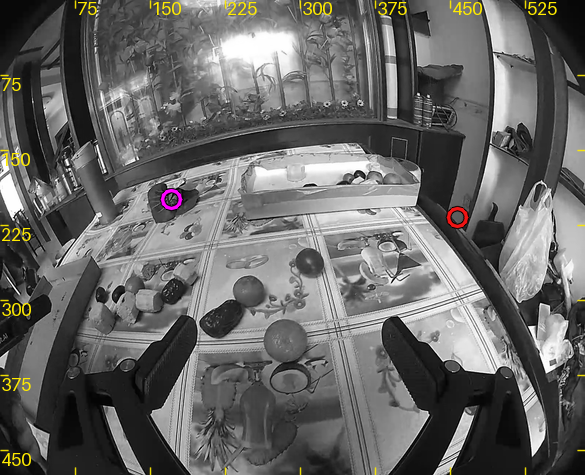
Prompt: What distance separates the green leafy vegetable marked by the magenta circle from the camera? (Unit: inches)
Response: approximately 15.8 in

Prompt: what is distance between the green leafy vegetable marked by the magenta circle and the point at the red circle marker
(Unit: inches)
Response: approximately 69.6 in

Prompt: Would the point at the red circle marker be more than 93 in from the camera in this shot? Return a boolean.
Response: false

